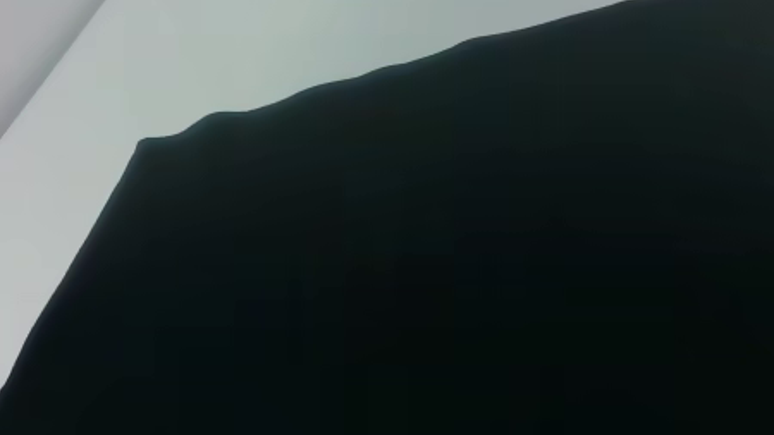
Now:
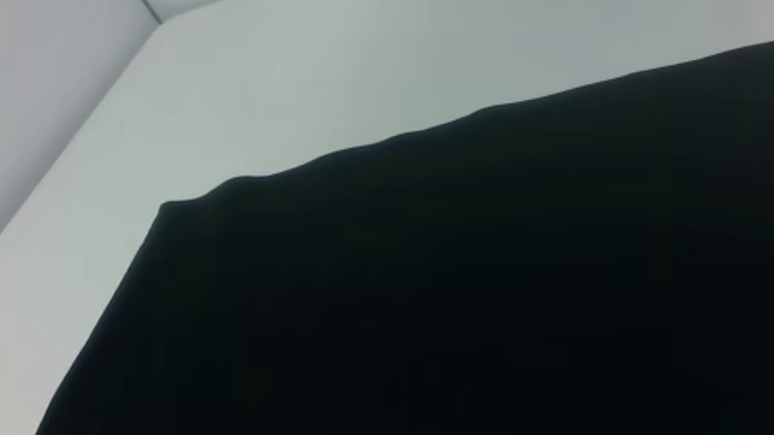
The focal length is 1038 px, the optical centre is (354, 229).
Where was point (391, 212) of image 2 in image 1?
[372, 147]
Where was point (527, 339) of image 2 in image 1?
[509, 273]
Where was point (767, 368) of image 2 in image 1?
[753, 299]
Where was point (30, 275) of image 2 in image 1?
[5, 215]
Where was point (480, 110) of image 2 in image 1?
[466, 42]
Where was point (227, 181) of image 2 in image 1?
[206, 117]
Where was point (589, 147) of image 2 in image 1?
[575, 79]
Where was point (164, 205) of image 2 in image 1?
[141, 142]
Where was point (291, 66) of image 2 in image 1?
[272, 1]
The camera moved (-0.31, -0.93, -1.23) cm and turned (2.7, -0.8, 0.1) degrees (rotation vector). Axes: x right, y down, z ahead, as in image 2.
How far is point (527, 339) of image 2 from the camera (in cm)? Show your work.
In image 1: (509, 273)
Lens distortion: small
With the camera's turn undone = (509, 273) rotated by (-2.7, 0.8, -0.1) degrees = (524, 322)
Shift in y = 322 - 339 = -17 px
Pixels from centre = 322 - 229 = 93 px
Depth = (focal length * move down - pixels from centre * move ahead) / shift = (1038 * (-0.93) - 93 * (-1.23)) / (-17) = (-965.34 - (-114.39)) / (-17) = -850.95 / (-17) = 50.1 cm
